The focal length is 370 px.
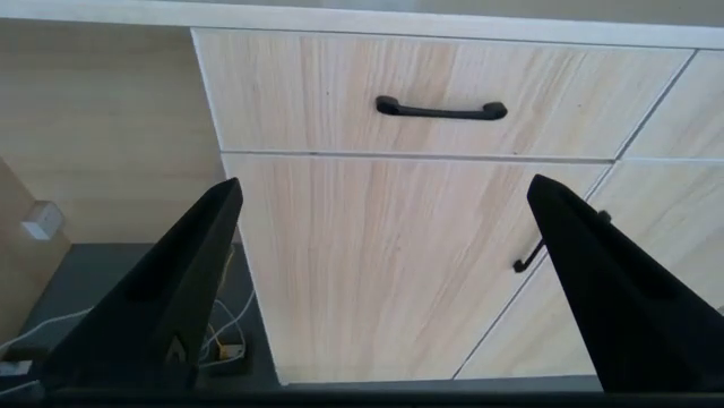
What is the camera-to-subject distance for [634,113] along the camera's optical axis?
42.3 cm

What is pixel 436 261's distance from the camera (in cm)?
62.6

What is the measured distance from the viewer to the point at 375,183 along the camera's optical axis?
472mm

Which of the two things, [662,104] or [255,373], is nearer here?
[662,104]

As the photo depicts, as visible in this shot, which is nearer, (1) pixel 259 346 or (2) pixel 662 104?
(2) pixel 662 104

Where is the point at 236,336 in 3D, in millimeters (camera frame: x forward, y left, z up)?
(1056, 355, -378)

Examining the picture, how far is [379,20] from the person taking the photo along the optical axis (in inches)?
12.15

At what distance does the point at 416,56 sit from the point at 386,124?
0.081 metres

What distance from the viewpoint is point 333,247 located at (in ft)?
1.889

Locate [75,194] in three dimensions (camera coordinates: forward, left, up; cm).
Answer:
(103.0, 79.9, 2.4)

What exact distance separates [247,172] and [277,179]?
0.037 meters

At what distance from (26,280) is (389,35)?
127.9 cm

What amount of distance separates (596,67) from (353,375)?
0.853 metres

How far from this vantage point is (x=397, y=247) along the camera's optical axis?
23.13 inches

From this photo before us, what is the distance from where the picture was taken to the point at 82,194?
103.1cm

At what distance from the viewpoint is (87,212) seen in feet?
3.562

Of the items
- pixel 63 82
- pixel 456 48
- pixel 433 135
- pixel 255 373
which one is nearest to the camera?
pixel 456 48

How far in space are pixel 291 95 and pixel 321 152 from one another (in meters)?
0.082

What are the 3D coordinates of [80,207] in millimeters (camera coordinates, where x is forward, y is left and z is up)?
(1069, 813, -14)

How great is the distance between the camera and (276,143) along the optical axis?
0.407 meters

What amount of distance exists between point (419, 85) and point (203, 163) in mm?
770

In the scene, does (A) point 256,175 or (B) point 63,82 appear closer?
(A) point 256,175

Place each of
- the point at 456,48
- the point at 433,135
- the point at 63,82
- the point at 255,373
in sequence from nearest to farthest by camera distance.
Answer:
the point at 456,48
the point at 433,135
the point at 63,82
the point at 255,373
